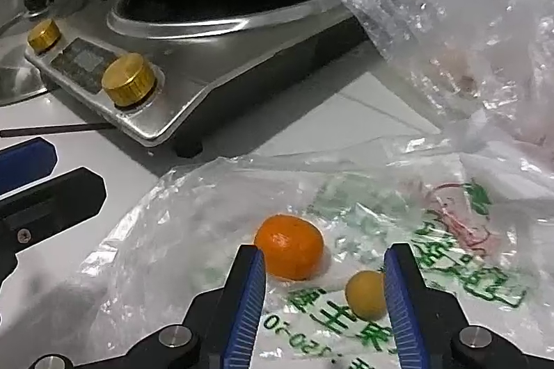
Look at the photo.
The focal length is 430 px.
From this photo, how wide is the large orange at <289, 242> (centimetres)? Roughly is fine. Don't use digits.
four centimetres
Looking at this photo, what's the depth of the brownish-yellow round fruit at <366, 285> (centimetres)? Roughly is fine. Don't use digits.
twenty-two centimetres
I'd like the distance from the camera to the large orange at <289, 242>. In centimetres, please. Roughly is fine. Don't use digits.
twenty-four centimetres
